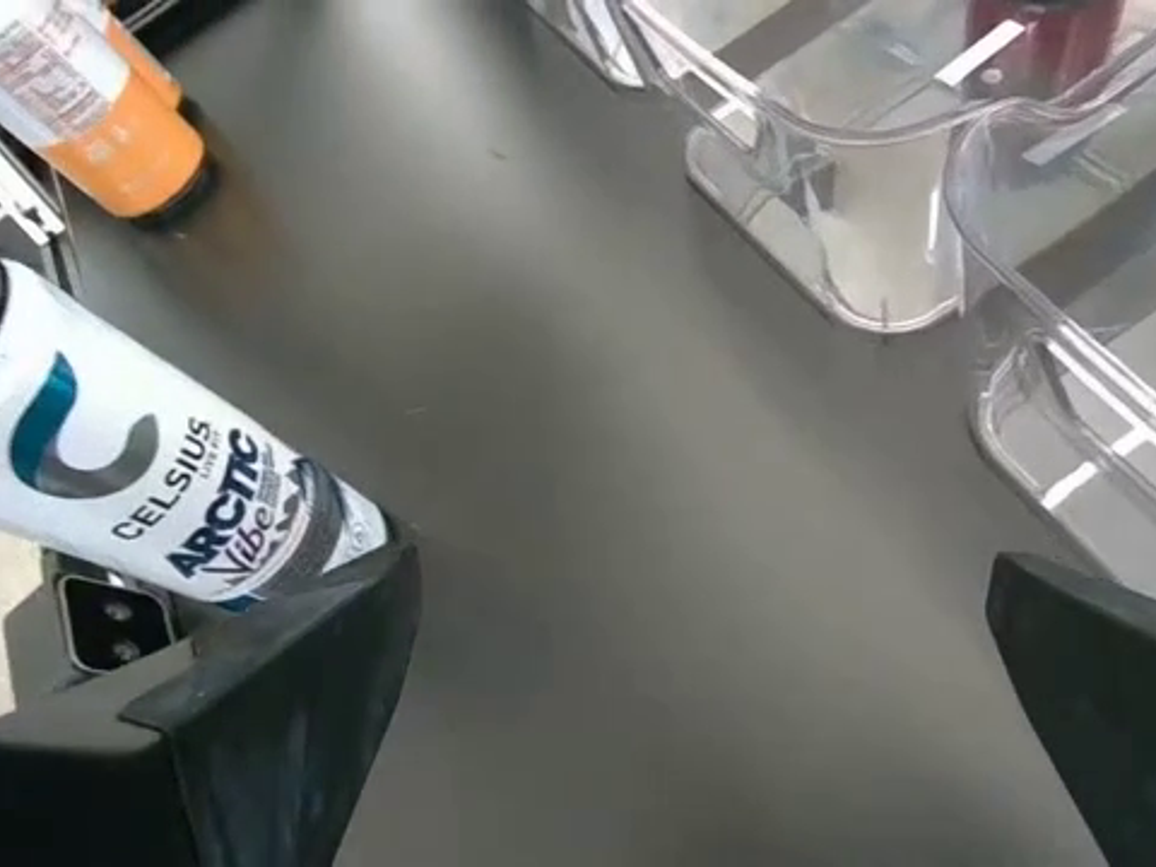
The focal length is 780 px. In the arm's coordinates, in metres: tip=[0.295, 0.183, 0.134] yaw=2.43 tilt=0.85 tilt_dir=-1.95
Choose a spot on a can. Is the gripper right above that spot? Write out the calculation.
Can: pixel (34, 425)
Going straight down, the gripper lands at: (836, 691)
Offset right in the picture ≈ -0.150 m
Offset up in the picture ≈ 0.045 m
Picture right, in the arm's axes = (cos(yaw), sin(yaw)) = (cos(2.43), sin(2.43)) = (-0.757, 0.653)
Picture up, in the arm's axes = (-sin(yaw), cos(yaw)) = (-0.653, -0.757)
Move = offset right · picture right + offset up · picture up = -0.150 · (-0.757, 0.653) + 0.045 · (-0.653, -0.757) = (0.084, -0.132) m
Target = tip + move = (0.295, 0.183) + (0.084, -0.132) = (0.379, 0.051) m
Length of the move = √(0.084² + (-0.132)²) = 0.156 m
Lined up (within 0.02 m)? 0.156 ≥ 0.02, so no
